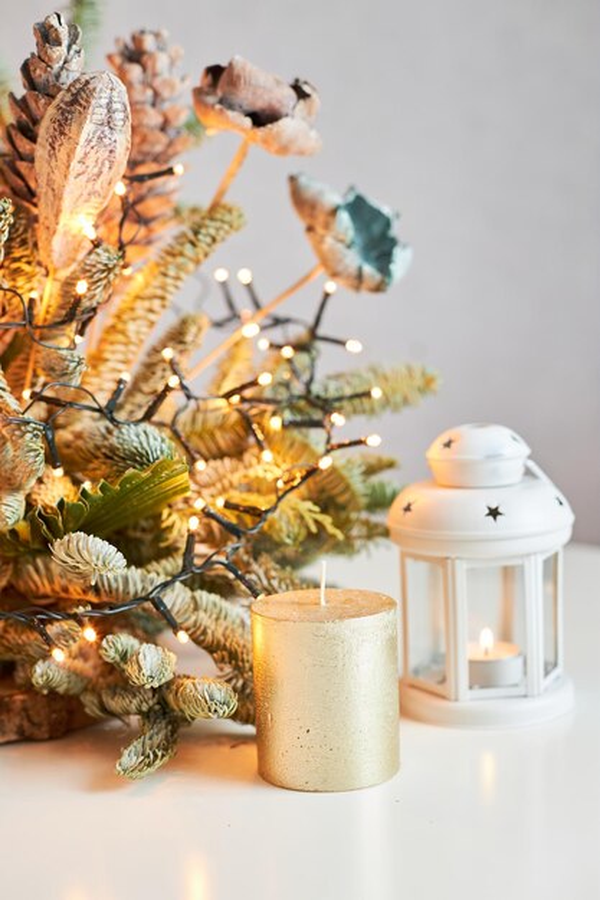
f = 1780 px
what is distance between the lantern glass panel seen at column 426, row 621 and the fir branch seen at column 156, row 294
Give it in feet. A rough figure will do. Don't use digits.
one foot

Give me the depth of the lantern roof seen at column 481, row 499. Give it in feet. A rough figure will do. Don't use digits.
four feet

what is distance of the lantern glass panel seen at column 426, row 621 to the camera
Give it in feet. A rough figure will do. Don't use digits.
four feet

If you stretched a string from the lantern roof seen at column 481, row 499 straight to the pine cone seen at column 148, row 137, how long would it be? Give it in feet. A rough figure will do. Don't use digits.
one foot

